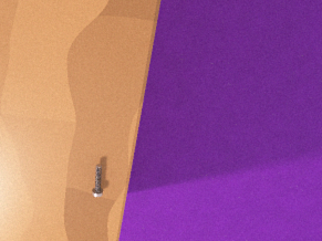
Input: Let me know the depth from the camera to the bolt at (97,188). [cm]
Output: 23.6 cm
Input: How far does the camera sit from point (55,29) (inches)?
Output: 7.8 in
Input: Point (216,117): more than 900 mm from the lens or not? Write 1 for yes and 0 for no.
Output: 1
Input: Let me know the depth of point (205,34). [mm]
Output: 1025 mm
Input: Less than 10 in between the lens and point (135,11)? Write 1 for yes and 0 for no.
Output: 1
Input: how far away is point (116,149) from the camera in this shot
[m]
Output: 0.230 m
